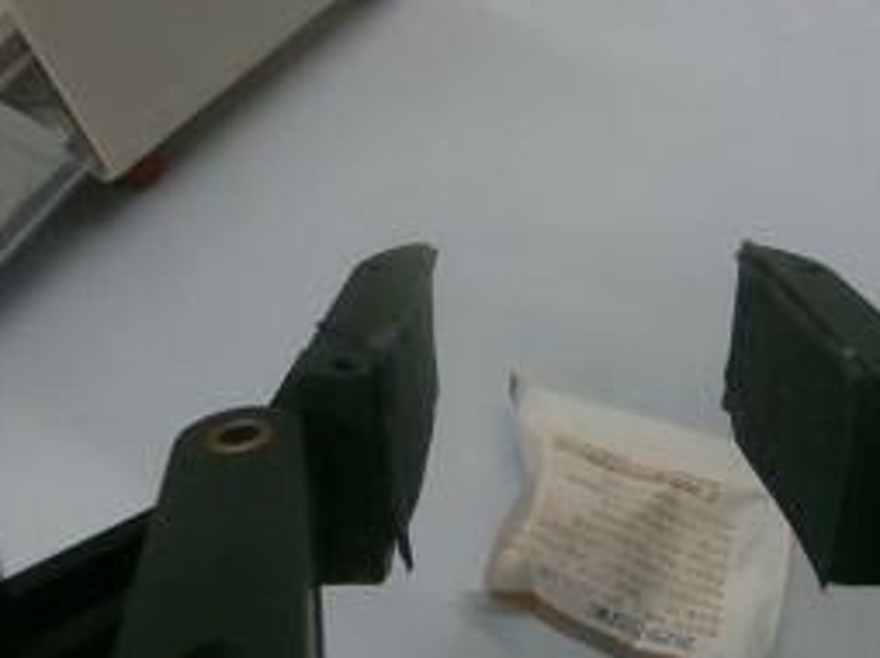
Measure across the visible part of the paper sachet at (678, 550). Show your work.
Physical span ≈ 5.6 cm
Edges: (514, 502), (783, 581)
Apparent span = √((783 - 514)² + (581 - 502)²) = 280 px
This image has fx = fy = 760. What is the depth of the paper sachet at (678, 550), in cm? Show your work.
Distance from the camera = focal length × physical span / apparent span = 760 × 5.6 / 280 = 15.2 cm
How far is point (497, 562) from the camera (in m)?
0.143
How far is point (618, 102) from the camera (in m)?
0.245
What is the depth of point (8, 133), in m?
0.179
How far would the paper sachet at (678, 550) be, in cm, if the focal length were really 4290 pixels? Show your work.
Distance from the camera = focal length × physical span / apparent span = 4290 × 5.6 / 280 = 85.8 cm
